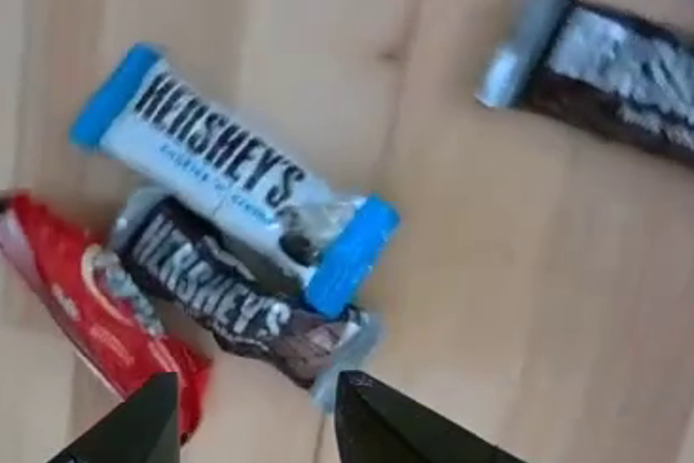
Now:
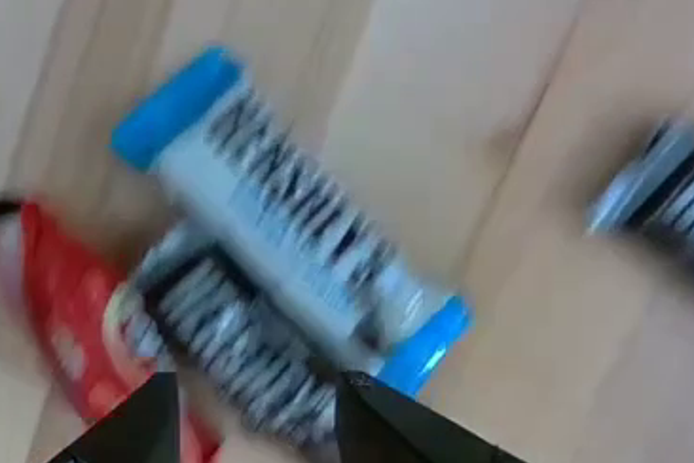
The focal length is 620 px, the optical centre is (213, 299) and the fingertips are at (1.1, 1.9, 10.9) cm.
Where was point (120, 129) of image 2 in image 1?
[78, 123]
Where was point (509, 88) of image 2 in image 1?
[384, 2]
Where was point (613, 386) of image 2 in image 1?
[555, 245]
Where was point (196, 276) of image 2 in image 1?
[154, 226]
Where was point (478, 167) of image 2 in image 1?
[375, 79]
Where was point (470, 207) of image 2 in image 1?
[376, 117]
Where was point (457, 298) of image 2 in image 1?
[377, 198]
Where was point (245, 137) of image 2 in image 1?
[165, 106]
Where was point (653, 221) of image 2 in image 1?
[542, 83]
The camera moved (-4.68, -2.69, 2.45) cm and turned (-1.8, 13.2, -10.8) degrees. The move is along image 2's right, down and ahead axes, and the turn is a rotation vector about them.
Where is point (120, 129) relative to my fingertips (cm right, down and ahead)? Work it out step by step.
In image 1: (78, 123)
Lens distortion: small
With the camera's turn undone = (78, 123) rotated by (1.8, -13.2, 10.8) degrees = (-42, 49)
Disparity in x = -42 - 120 = -162 px
Pixels from centre = -42 - 213 = -255 px
Depth = (focal length * move right - pixels from centre * move ahead) / disparity = (620 * (-4.68) - (-255) * 2.45) / (-162) = (-2901.6 - (-624.75)) / (-162) = -2276.85 / (-162) = 14.1 cm
Right of the camera = (x - centre x) * depth / focal length = (120 - 213) * 14.1 / 620 = -2.1 cm
Down from the camera = (y - centre y) * depth / focal length = (129 - 299) * 14.1 / 620 = -3.9 cm
Offset = (right, down, depth) - fingertips = (-2.1, -3.9, 14.1) - (1.1, 1.9, 10.9) = (-3.2, -5.8, 3.2) cm
Between the fingers? no
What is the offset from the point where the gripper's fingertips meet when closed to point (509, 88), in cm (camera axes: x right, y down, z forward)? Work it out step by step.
In image 1: (384, 2)
Lens distortion: small
With the camera's turn undone = (384, 2) rotated by (1.8, -13.2, 10.8) degrees = (291, 15)
Disparity in x = 291 - 509 = -218 px
Pixels from centre = 291 - 213 = 78 px
Depth = (focal length * move right - pixels from centre * move ahead) / disparity = (620 * (-4.68) - 78 * 2.45) / (-218) = (-2901.6 - 191.1) / (-218) = -3092.7 / (-218) = 14.2 cm
Right of the camera = (x - centre x) * depth / focal length = (509 - 213) * 14.2 / 620 = 6.8 cm
Down from the camera = (y - centre y) * depth / focal length = (88 - 299) * 14.2 / 620 = -4.8 cm
Offset = (right, down, depth) - fingertips = (6.8, -4.8, 14.2) - (1.1, 1.9, 10.9) = (5.7, -6.7, 3.3) cm
Between the fingers? no
